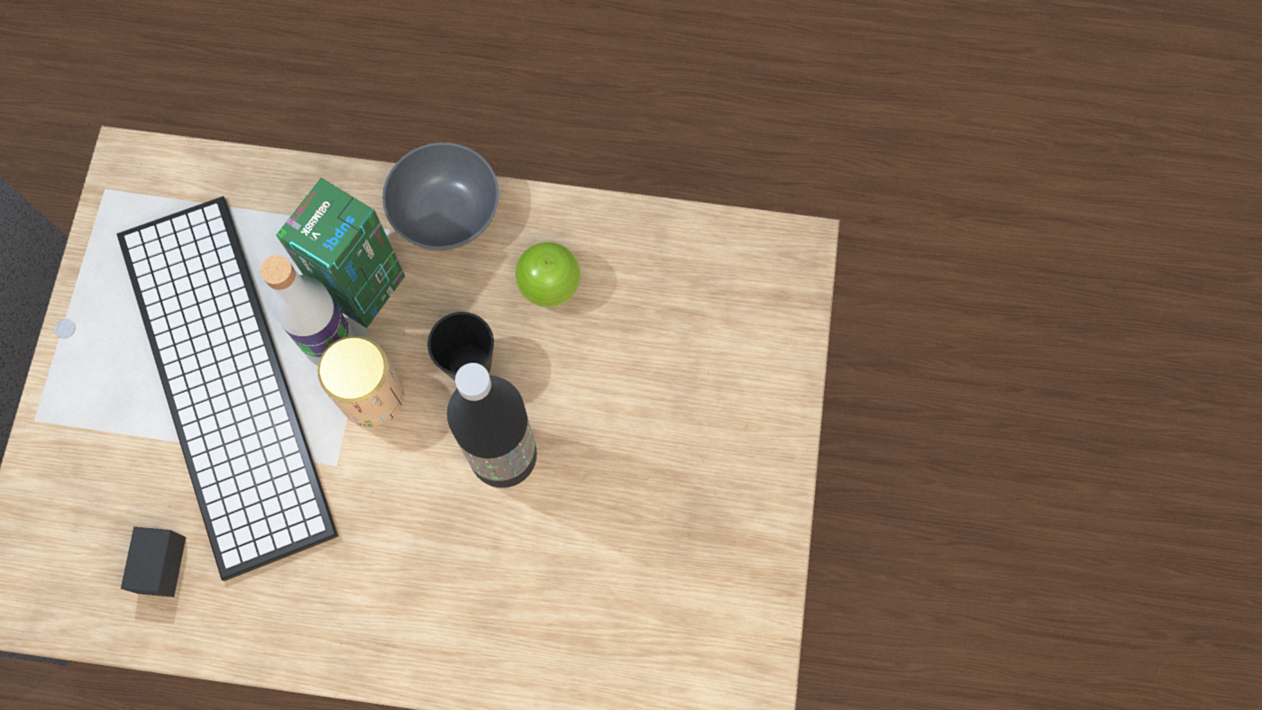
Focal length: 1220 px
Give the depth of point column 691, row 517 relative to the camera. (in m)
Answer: 1.35 m
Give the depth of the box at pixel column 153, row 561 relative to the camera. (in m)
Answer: 1.28 m
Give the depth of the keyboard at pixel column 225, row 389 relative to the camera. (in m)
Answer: 1.37 m
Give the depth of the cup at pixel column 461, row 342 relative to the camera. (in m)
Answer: 1.39 m
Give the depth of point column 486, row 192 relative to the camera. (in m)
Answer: 1.44 m
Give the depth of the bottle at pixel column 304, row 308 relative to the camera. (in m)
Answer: 1.24 m
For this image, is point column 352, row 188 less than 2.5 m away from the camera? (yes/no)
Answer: Yes
